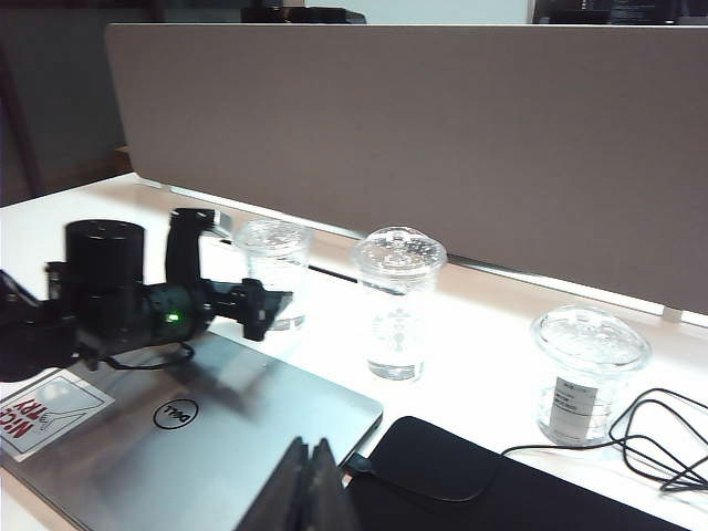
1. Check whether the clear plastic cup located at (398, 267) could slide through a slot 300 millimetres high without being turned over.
Yes.
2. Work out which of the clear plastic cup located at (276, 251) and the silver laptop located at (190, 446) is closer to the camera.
The silver laptop.
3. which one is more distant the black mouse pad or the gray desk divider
The gray desk divider.
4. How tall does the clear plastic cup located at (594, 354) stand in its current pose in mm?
114 millimetres.
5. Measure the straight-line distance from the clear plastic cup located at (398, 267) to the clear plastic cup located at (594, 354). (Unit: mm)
181 millimetres.
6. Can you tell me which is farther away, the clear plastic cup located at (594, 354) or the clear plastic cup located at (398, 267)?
The clear plastic cup located at (398, 267).
